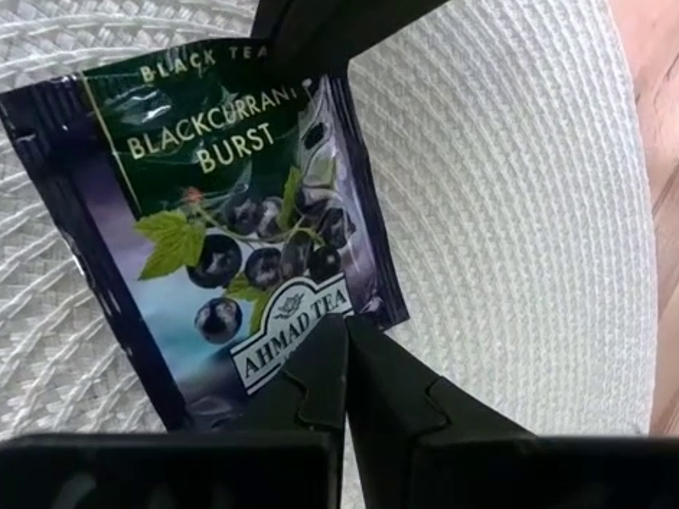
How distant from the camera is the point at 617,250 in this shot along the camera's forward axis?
0.532ft

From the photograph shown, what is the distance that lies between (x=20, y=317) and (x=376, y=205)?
0.236ft

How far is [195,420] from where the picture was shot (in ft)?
0.274

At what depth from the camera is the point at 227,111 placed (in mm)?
82

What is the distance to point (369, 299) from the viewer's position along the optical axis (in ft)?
0.347

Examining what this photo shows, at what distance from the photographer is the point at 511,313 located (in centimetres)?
13.7

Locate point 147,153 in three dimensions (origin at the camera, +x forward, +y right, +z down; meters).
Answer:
(0.075, -0.032, -0.017)

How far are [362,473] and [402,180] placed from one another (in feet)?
0.209

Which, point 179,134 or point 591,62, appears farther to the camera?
point 591,62

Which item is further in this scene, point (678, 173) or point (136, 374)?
point (678, 173)

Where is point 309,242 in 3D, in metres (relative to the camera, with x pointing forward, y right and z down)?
(0.094, -0.006, -0.002)

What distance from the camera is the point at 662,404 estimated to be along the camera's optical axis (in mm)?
190

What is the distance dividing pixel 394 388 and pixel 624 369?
0.139 m

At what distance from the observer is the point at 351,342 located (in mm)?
91

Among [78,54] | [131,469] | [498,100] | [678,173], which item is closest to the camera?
[131,469]

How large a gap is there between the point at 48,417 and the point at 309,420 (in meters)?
0.048

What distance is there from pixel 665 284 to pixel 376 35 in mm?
159

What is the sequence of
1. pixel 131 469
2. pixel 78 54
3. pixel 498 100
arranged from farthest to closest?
1. pixel 498 100
2. pixel 78 54
3. pixel 131 469

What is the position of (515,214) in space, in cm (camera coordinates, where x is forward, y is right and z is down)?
(13.4, 4.9, -1.1)

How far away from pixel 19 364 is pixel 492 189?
0.374 feet

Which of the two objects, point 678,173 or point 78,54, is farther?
point 678,173

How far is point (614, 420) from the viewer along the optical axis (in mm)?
172

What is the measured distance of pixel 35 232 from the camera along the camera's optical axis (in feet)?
0.232
